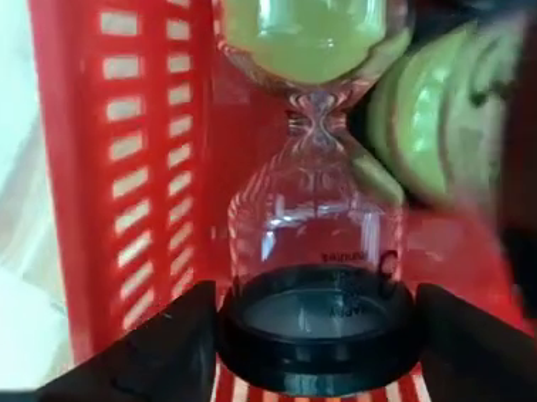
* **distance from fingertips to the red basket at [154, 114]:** 6 cm
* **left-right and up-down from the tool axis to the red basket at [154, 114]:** 4 cm to the left / 4 cm up
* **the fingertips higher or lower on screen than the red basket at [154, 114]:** lower
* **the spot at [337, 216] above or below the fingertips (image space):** above
